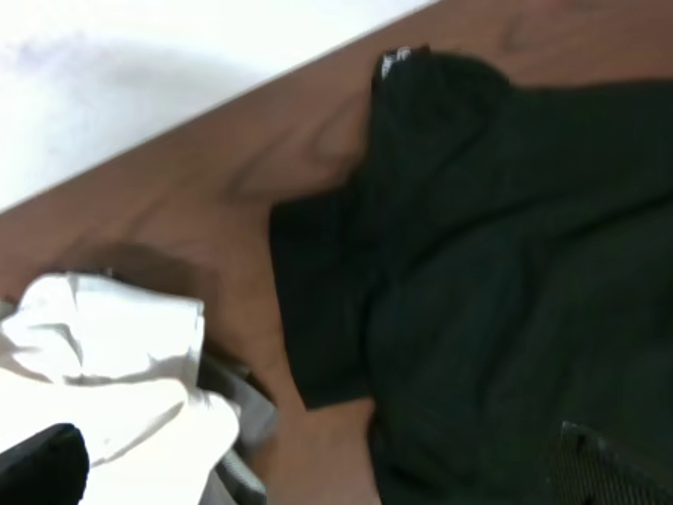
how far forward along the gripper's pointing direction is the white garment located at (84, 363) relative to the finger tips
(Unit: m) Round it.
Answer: 0.20 m
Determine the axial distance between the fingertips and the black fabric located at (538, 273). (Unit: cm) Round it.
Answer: 32 cm
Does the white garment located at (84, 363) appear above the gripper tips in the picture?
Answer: yes
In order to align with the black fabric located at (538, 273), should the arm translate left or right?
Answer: right
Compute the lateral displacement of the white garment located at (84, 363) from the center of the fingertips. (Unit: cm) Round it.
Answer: left: 16 cm
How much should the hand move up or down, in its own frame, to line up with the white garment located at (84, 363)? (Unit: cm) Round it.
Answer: down: 13 cm
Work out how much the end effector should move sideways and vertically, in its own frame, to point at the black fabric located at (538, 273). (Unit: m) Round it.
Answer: right: 0.20 m, then down: 0.12 m
